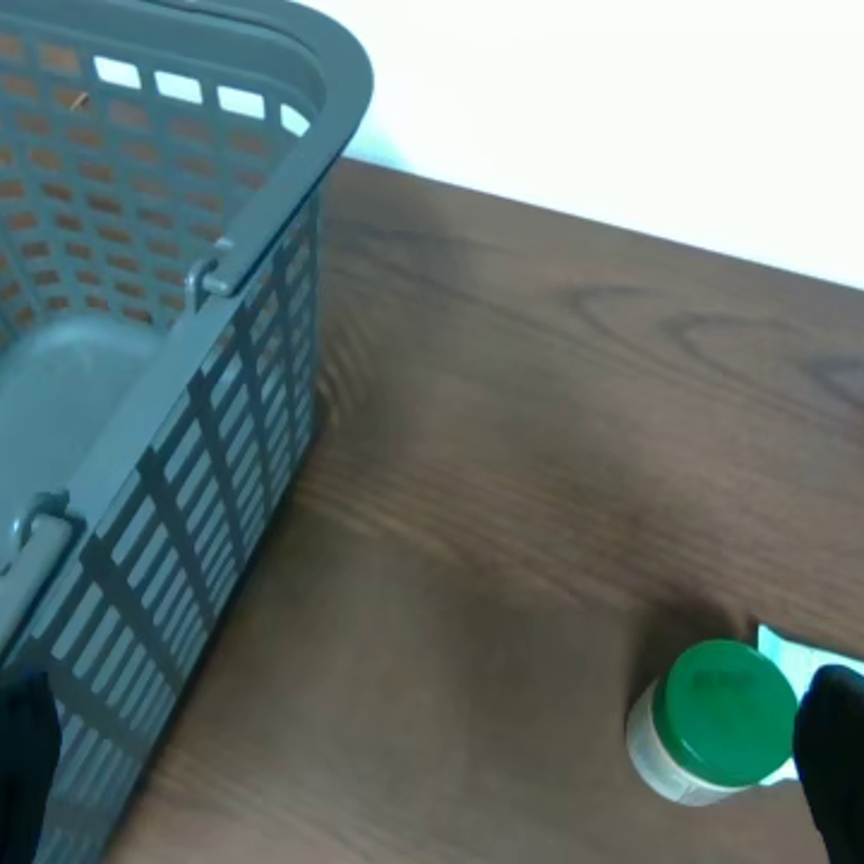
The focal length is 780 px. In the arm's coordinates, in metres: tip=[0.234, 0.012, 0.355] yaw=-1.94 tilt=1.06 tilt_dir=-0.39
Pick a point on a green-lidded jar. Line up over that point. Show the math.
Green-lidded jar: at (711, 718)
Where the gripper would land: below the picture
Offset right in the picture ≈ 0.152 m
Offset up in the picture ≈ 0.072 m
Picture right, in the arm's axes = (cos(yaw), sin(yaw)) = (cos(-1.94), sin(-1.94)) = (-0.361, -0.933)
Picture up, in the arm's axes = (-sin(yaw), cos(yaw)) = (0.933, -0.361)
Move = offset right · picture right + offset up · picture up = 0.152 · (-0.361, -0.933) + 0.072 · (0.933, -0.361) = (0.012, -0.168) m
Target = tip + move = (0.234, 0.012) + (0.012, -0.168) = (0.246, -0.156) m
Length of the move = √(0.012² + (-0.168)²) = 0.168 m
Already lined up (within 0.02 m)? 0.168 ≥ 0.02, so no
